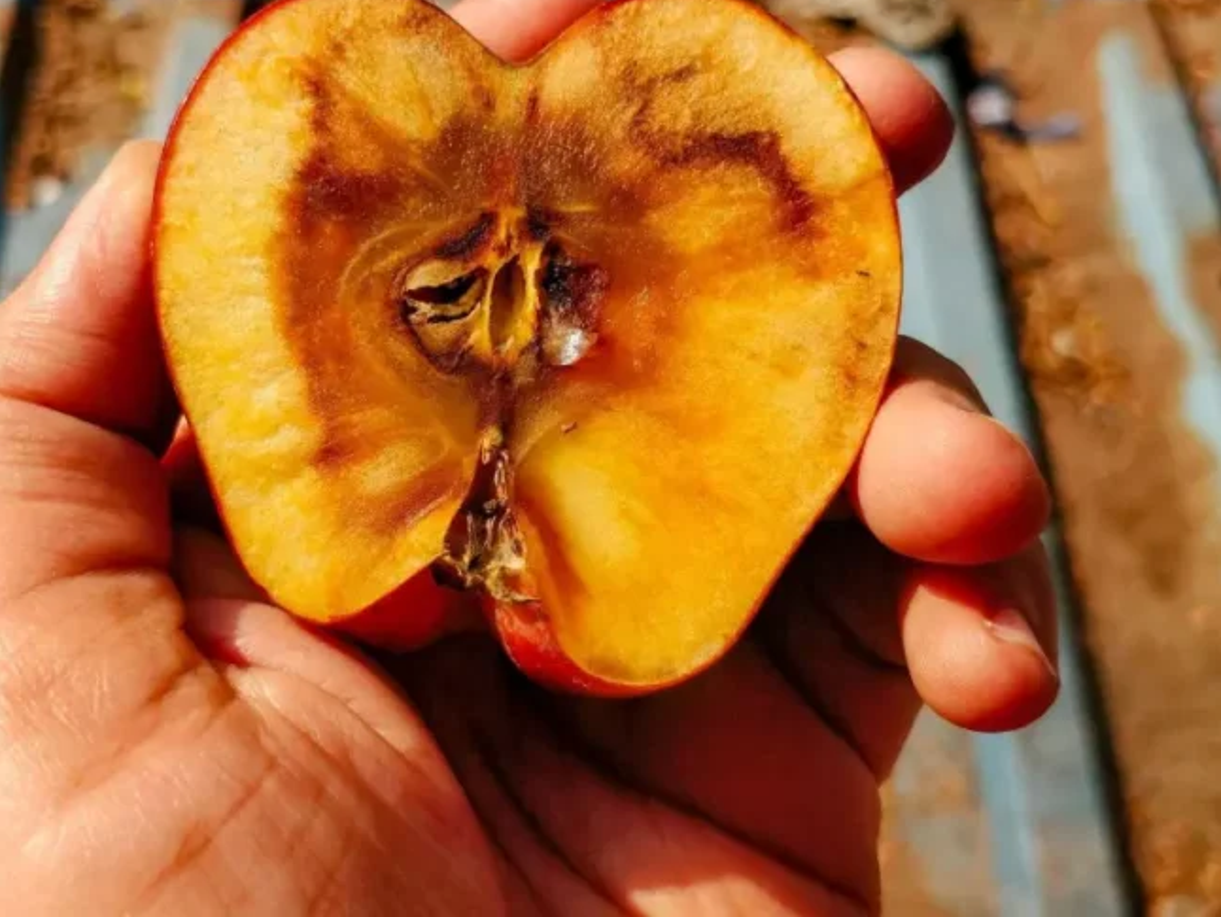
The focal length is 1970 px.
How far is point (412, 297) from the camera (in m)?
0.192
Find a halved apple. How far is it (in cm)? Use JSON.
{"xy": [528, 318], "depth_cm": 19.1}
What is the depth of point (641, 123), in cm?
19.0
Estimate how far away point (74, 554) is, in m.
0.188
